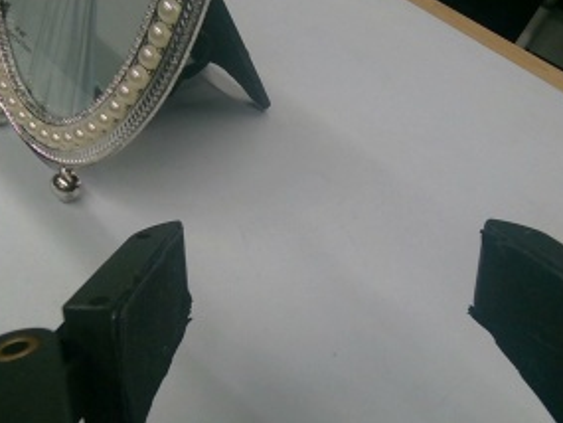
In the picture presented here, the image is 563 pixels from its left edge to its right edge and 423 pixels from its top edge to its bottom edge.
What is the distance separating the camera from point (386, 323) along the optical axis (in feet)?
0.575

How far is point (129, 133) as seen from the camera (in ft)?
0.488

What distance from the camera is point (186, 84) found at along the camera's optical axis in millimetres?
245

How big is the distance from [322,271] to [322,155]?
0.246ft

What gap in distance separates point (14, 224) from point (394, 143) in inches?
7.74

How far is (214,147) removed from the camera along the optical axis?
21.8cm

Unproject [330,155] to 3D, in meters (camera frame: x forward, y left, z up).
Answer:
(0.235, -0.027, 0.031)

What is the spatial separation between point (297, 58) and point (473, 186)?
141 millimetres

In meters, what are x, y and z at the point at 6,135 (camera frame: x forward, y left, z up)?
(0.194, 0.122, 0.034)

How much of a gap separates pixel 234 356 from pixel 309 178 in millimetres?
100

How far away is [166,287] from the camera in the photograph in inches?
3.34

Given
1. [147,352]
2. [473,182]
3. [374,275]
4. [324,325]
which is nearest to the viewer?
[147,352]

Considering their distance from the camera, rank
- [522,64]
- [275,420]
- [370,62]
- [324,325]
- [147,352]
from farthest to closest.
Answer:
[522,64], [370,62], [324,325], [275,420], [147,352]

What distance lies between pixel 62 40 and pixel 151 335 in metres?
0.132

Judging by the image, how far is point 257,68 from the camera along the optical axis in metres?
0.272

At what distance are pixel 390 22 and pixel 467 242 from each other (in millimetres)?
227

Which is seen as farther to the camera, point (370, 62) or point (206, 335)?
point (370, 62)

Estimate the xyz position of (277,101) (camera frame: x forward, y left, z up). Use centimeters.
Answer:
(25.4, 0.2, 6.4)

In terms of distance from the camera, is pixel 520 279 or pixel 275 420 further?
pixel 275 420

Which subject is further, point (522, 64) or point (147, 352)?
point (522, 64)

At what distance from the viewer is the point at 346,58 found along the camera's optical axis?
1.005 ft

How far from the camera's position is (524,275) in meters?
0.080

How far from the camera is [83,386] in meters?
0.066
